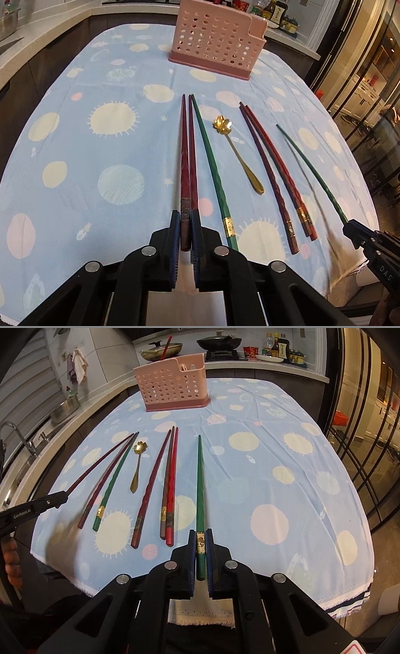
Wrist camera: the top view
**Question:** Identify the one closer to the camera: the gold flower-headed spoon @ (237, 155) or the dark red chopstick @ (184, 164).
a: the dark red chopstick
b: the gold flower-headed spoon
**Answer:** a

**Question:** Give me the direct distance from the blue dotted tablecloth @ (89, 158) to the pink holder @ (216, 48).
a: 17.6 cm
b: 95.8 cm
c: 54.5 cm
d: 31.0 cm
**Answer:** d

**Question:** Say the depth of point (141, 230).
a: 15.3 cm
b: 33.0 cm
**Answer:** a

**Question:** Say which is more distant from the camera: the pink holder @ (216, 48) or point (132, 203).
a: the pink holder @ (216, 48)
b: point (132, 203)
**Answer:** a

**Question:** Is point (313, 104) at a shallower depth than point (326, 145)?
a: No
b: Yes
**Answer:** a

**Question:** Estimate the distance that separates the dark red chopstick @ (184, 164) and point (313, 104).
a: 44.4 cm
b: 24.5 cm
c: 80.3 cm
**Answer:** a

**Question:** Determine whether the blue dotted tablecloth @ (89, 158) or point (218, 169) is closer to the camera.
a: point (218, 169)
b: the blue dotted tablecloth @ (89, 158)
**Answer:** b

